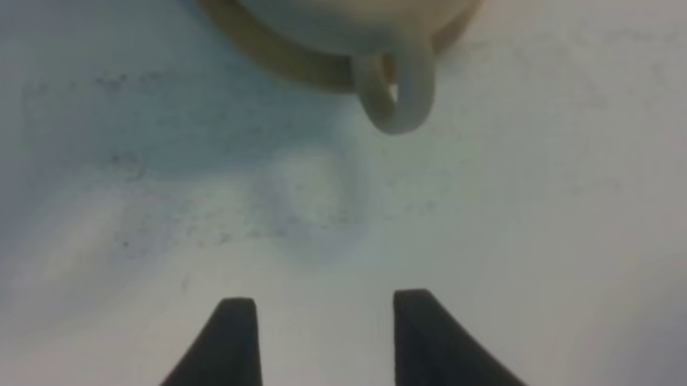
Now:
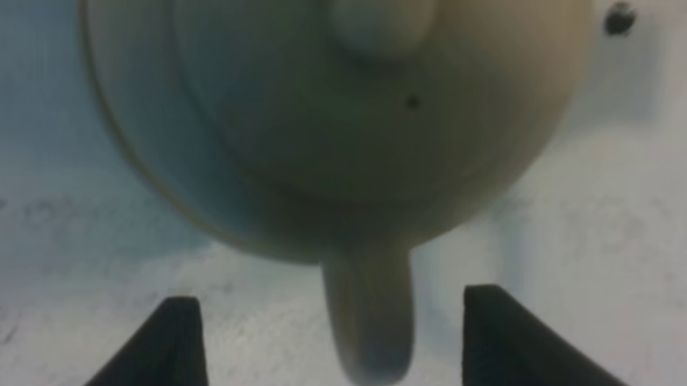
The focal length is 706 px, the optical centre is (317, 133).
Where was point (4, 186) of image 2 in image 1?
[124, 62]
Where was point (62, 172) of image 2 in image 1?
[162, 49]
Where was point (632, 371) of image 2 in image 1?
[575, 160]
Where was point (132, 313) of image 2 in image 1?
[221, 146]
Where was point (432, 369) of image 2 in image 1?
[434, 169]
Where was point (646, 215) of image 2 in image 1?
[567, 46]
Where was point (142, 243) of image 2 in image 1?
[222, 96]
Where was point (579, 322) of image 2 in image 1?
[531, 127]
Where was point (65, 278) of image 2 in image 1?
[173, 124]
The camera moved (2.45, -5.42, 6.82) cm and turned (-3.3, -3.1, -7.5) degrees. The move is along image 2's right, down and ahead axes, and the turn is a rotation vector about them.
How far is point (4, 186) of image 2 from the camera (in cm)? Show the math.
In image 1: (124, 62)
Lens distortion: small
Without the rotation = (124, 62) rotated by (3.3, 3.1, 7.5) degrees = (176, 0)
Disparity in y = 0 - 186 = -186 px
Pixels from centre = 0 - 133 = -133 px
Depth = (focal length * move down - pixels from centre * move ahead) / disparity = (706 * (-5.42) - (-133) * 6.82) / (-186) = (-3826.52 - (-907.06)) / (-186) = -2919.46 / (-186) = 15.7 cm
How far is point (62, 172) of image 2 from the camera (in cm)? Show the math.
In image 1: (162, 49)
Lens distortion: small
Without the rotation = (162, 49) rotated by (3.3, 3.1, 7.5) degrees = (215, -9)
Disparity in y = -9 - 172 = -181 px
Pixels from centre = -9 - 133 = -142 px
Depth = (focal length * move down - pixels from centre * move ahead) / disparity = (706 * (-5.42) - (-142) * 6.82) / (-181) = (-3826.52 - (-968.44)) / (-181) = -2858.08 / (-181) = 15.8 cm
